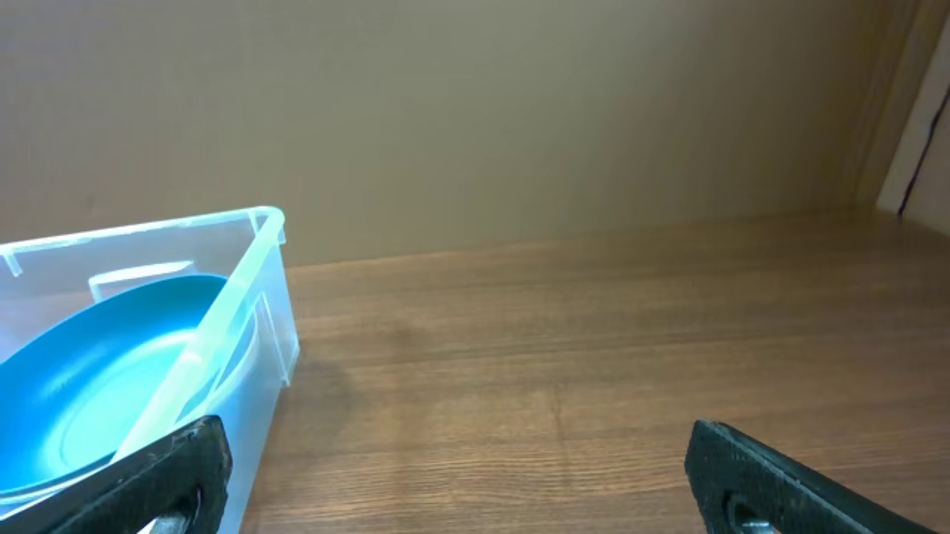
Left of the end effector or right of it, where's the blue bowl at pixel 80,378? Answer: left
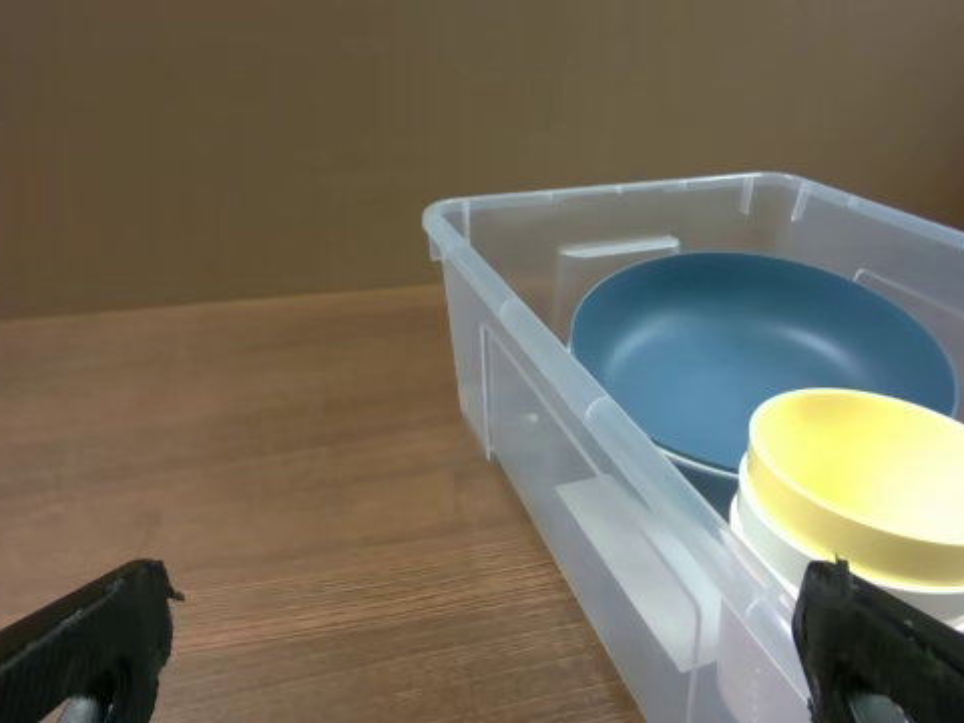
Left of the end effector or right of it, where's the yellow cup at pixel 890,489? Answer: right
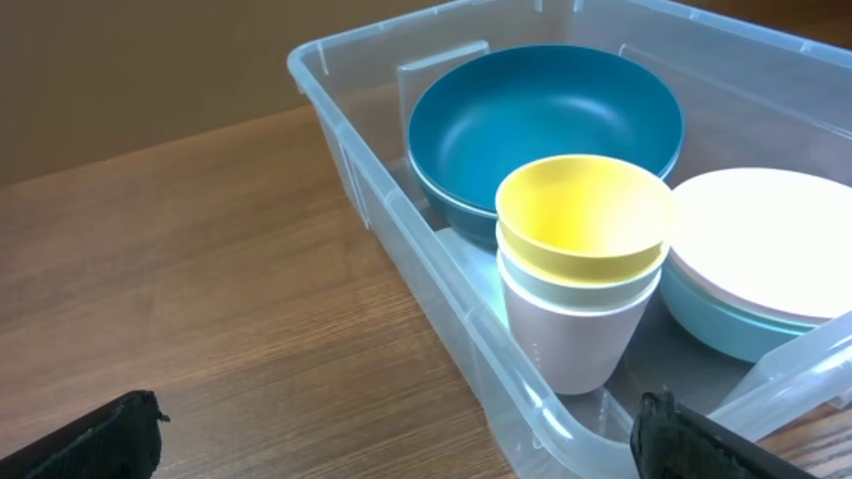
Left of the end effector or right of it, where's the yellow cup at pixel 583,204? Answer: right
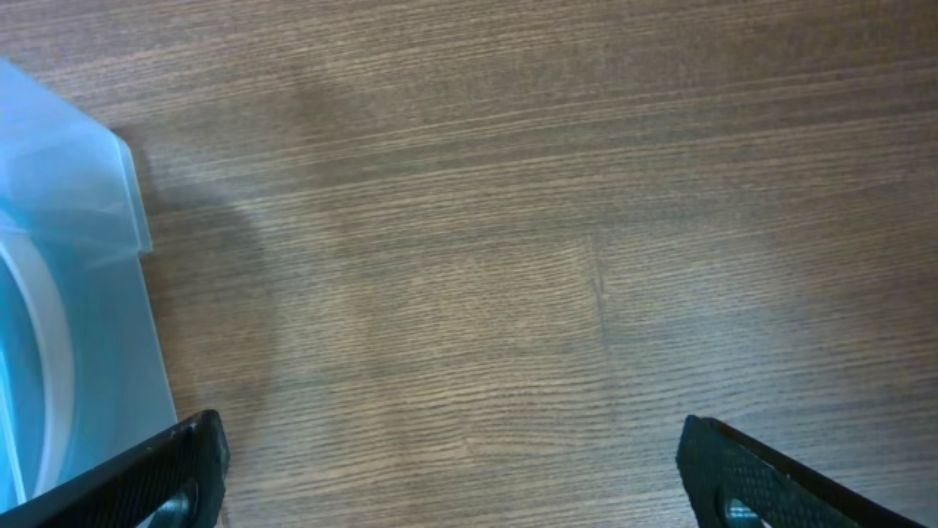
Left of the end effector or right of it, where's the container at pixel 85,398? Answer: left
